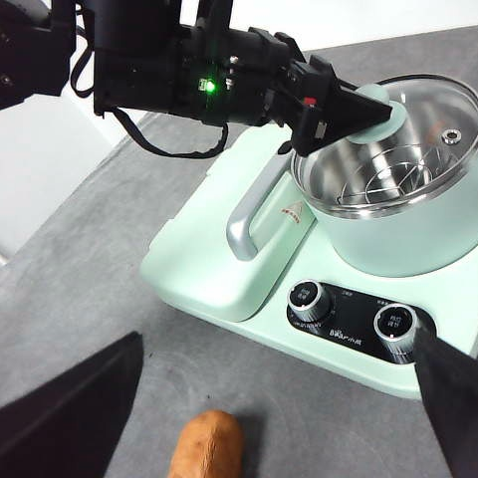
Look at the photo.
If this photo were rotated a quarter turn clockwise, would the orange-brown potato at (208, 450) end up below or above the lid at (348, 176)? above
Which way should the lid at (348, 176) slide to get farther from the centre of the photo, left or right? right
